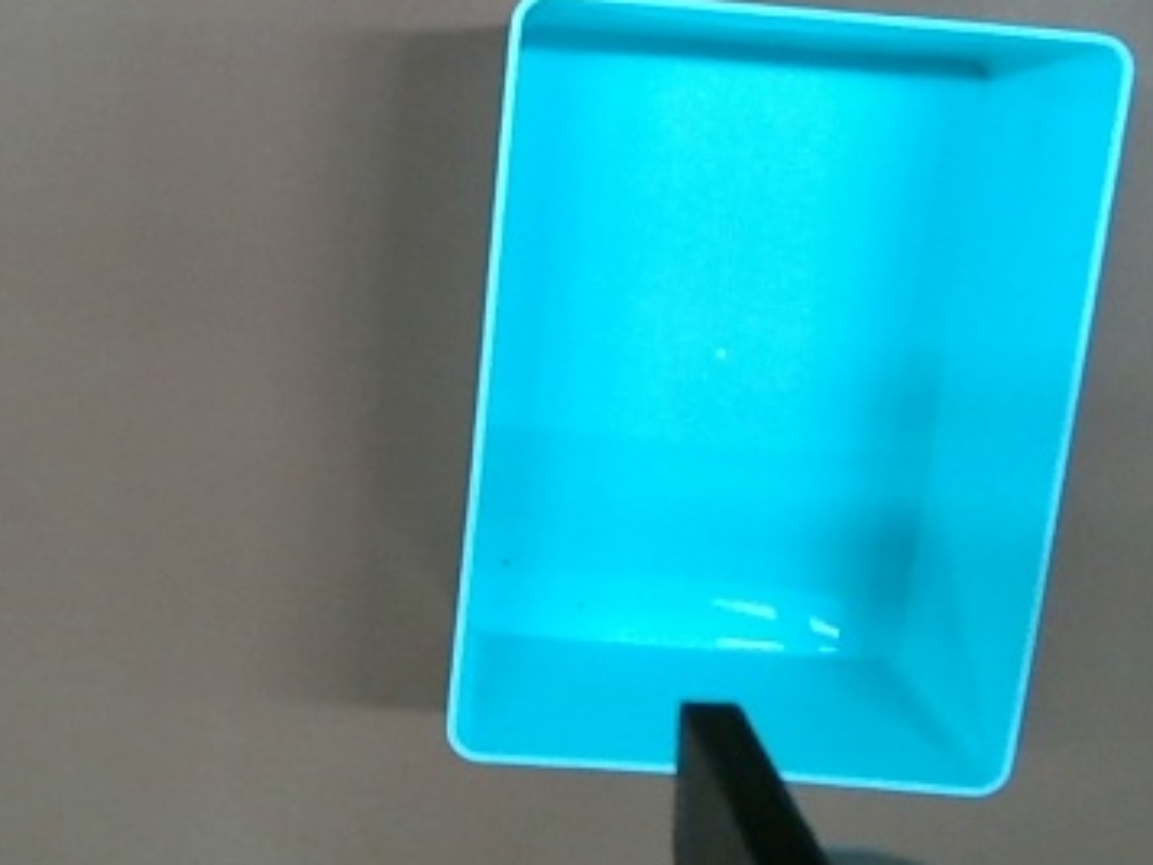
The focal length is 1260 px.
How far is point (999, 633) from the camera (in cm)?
51.5
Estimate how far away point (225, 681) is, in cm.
59.6
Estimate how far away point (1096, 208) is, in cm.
46.8
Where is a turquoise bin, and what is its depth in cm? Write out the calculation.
Pixel: (795, 260)
Opposite edges: (479, 368), (1072, 423)
Size in pixels = sqrt((1072 - 479)^2 + (423 - 368)^2) = 596 px
Physical size: about 24.3 cm
Distance = focal length * physical size / size in pixels = 1260 * 24.3 / 596 = 51.4 cm
